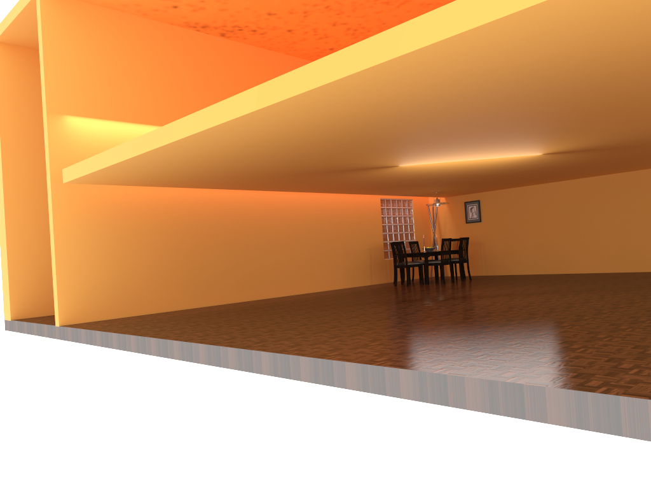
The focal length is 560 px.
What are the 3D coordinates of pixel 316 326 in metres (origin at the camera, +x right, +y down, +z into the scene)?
(-0.08, 0.76, 5.26)

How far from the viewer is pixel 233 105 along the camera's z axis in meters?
4.19

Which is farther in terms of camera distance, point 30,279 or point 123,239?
point 30,279

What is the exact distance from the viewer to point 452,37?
2.85 metres

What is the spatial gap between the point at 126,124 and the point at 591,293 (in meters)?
6.36

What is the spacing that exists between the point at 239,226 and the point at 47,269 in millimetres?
3060

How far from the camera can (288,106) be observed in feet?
12.9

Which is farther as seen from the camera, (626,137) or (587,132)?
(626,137)

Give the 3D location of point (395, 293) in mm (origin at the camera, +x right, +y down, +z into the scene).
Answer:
(1046, 741, 8474)

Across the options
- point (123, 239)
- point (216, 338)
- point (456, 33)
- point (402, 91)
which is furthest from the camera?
point (123, 239)

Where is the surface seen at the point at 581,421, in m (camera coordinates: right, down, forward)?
(1.11, 0.76, 2.44)

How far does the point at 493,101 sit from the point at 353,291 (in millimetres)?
5645

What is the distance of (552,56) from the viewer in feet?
10.7

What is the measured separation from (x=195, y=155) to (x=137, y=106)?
293cm

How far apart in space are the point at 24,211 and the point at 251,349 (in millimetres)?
6189

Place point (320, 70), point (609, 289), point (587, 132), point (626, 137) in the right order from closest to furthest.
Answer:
point (320, 70), point (587, 132), point (626, 137), point (609, 289)

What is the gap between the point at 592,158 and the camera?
7.70 meters

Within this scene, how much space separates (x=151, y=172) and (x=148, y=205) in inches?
64.1

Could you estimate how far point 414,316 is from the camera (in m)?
5.48

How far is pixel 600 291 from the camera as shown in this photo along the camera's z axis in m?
6.67

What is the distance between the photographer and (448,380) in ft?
9.59

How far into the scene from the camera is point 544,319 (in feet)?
15.3
